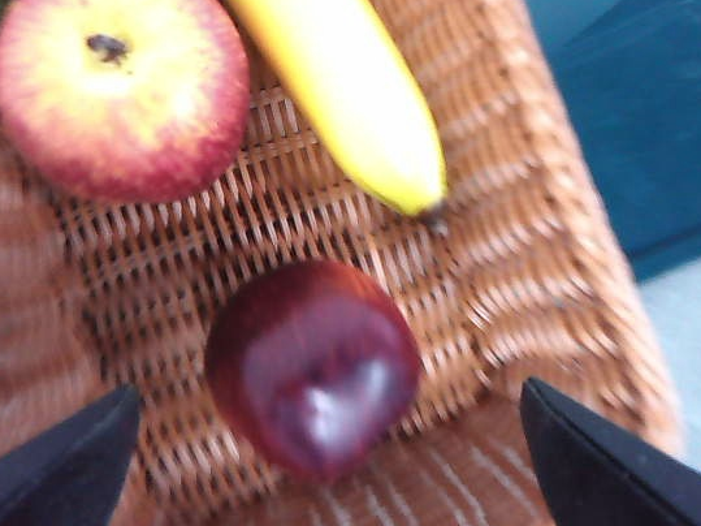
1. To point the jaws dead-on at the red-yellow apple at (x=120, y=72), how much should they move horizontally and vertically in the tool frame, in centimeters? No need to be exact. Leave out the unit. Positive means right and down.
[-5, -6]
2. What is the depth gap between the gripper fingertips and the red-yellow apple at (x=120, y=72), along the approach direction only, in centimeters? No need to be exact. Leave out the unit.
5
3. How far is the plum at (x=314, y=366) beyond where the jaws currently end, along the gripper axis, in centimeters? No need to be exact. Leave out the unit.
3
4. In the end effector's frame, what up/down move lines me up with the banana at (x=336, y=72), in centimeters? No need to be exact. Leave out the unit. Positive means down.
-6
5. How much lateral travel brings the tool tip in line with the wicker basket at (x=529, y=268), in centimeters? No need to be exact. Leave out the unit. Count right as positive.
6
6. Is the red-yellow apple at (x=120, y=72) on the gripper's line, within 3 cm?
No
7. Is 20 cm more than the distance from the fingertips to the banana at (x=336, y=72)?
Yes
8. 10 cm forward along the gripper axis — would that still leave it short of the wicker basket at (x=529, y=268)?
No
